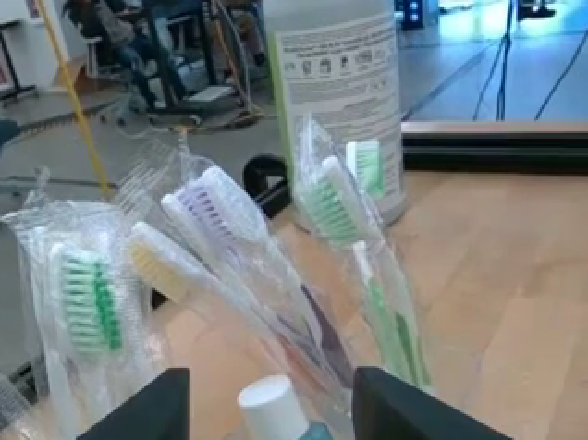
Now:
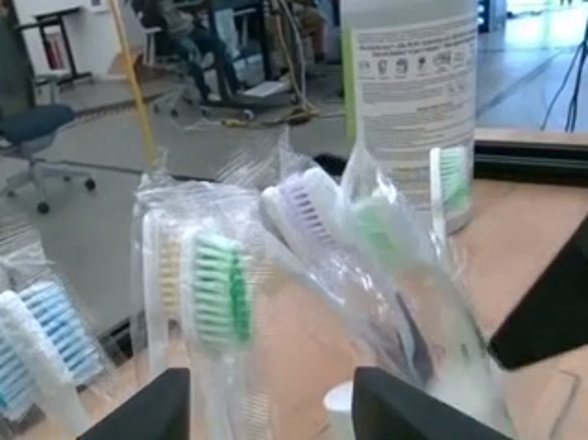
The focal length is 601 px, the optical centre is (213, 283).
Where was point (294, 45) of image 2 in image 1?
[236, 49]
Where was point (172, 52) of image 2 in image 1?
[115, 62]
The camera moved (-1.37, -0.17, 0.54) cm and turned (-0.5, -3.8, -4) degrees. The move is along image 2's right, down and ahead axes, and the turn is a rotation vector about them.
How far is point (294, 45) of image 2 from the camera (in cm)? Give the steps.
Match in image 1: (236, 49)
Lens distortion: small
Without the rotation = (236, 49) rotated by (0.5, 3.8, 4) degrees = (293, 45)
Shift in x = 293 - 294 = -1 px, too small to triangulate
Estimated depth ≈ 444.6 cm
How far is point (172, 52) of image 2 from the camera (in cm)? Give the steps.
Match in image 1: (115, 62)
Lens distortion: small
Without the rotation = (115, 62) rotated by (0.5, 3.8, 4) degrees = (171, 53)
Shift in x = 171 - 172 = -1 px, too small to triangulate
Estimated depth ≈ 502.1 cm
